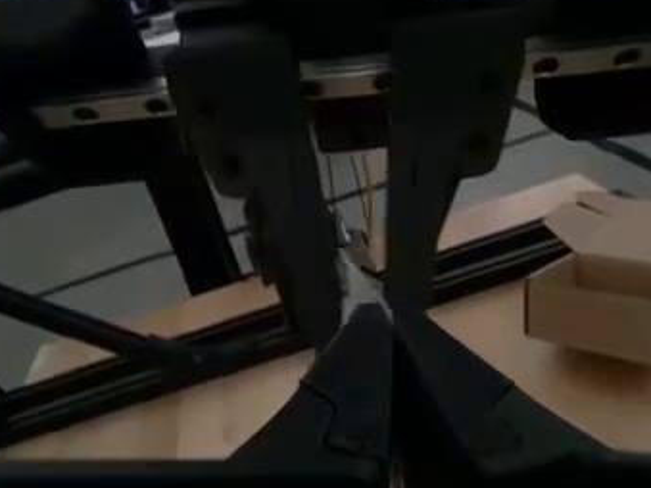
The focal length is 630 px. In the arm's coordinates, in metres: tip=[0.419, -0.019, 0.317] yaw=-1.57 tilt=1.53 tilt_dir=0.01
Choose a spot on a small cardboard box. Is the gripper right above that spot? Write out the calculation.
Small cardboard box: pixel (615, 300)
Where the gripper would land: below the picture
Offset right in the picture ≈ 0.155 m
Offset up in the picture ≈ 0.313 m
Picture right, in the arm's axes = (cos(yaw), sin(yaw)) = (cos(-1.57), sin(-1.57)) = (0.001, -1.000)
Picture up, in the arm's axes = (-sin(yaw), cos(yaw)) = (1.000, 0.001)
Move = offset right × picture right + offset up × picture up = 0.155 × (0.001, -1.000) + 0.313 × (1.000, 0.001) = (0.313, -0.155) m
Goal = tip + move = (0.419, -0.019) + (0.313, -0.155) = (0.732, -0.174) m
Length of the move = √(0.313² + (-0.155)²) = 0.349 m
Lined up (within 0.02 m)? 0.349 ≥ 0.02, so no
